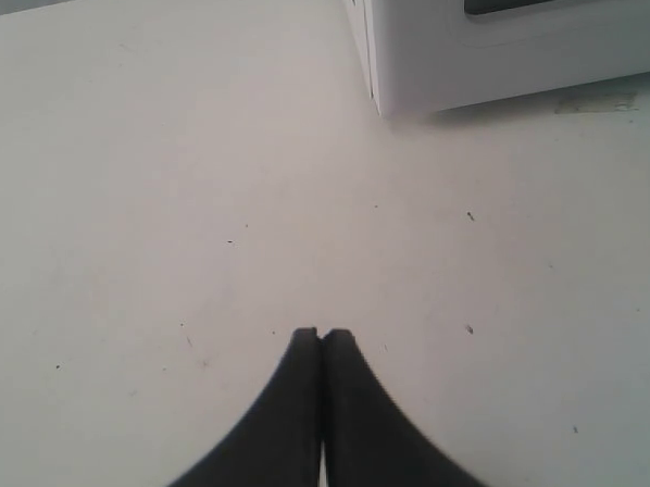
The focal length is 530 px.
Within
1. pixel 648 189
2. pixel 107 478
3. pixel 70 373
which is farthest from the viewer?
pixel 648 189

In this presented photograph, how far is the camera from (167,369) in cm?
27.3

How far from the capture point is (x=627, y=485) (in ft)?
0.69

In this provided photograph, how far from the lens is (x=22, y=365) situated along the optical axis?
28.7 cm

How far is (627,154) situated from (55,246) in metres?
0.37

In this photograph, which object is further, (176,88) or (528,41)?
(176,88)

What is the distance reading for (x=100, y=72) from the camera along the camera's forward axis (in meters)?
0.52

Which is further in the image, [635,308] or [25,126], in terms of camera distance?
[25,126]

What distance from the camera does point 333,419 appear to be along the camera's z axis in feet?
0.28

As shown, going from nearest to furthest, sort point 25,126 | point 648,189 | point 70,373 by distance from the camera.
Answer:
point 70,373 → point 648,189 → point 25,126

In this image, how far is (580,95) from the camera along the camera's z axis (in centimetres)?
38.6

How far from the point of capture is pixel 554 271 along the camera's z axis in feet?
0.93

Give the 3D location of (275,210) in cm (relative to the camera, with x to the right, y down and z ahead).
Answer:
(-3.2, -2.2, 34.6)

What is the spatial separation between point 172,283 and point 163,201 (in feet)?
0.25

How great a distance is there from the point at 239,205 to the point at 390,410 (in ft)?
0.92

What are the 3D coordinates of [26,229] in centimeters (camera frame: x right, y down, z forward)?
(-20.4, -0.9, 36.6)

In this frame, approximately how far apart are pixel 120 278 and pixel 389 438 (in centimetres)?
28.0

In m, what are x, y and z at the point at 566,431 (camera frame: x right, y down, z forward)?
(0.099, 0.077, 0.227)

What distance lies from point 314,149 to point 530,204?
15.1cm

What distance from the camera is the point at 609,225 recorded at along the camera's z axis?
0.30m

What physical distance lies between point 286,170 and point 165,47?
25.8 centimetres

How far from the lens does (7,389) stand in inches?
10.92

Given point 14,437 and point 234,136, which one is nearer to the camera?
point 14,437
